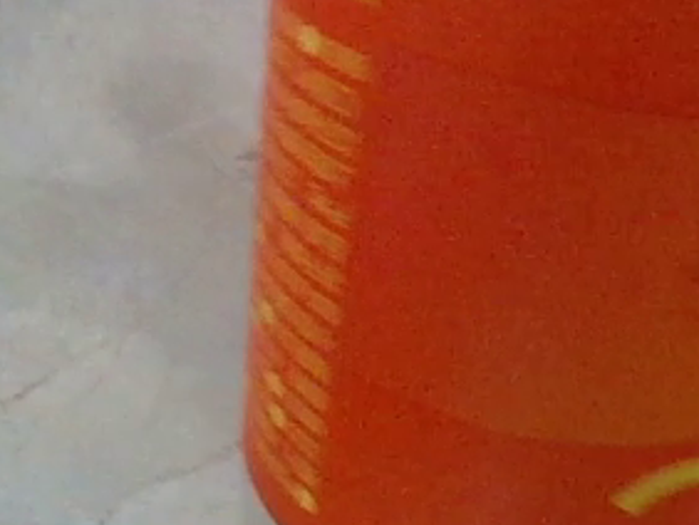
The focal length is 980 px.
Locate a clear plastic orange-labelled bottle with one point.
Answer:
(566,152)

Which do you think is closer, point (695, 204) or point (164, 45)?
point (695, 204)

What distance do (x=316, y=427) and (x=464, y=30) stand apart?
3.8 centimetres

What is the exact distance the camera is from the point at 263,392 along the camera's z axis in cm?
9.4

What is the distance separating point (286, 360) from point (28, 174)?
0.07 m

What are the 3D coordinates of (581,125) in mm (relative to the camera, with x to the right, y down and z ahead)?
(16, -9, 64)

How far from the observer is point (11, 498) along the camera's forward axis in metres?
0.17

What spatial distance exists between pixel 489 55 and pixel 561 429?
0.099 feet

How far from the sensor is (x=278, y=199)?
84 millimetres

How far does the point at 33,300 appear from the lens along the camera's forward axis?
156mm

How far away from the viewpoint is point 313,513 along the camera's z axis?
91 millimetres

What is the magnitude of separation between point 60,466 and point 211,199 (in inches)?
2.25

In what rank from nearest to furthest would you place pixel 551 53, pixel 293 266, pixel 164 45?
pixel 551 53 < pixel 293 266 < pixel 164 45

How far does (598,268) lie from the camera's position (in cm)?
6.9

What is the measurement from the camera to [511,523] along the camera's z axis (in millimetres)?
81

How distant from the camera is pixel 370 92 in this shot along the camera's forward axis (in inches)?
2.80

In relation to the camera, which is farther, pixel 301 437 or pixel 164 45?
pixel 164 45

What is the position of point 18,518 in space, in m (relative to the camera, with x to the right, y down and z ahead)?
(-0.056, 0.044, 0.174)
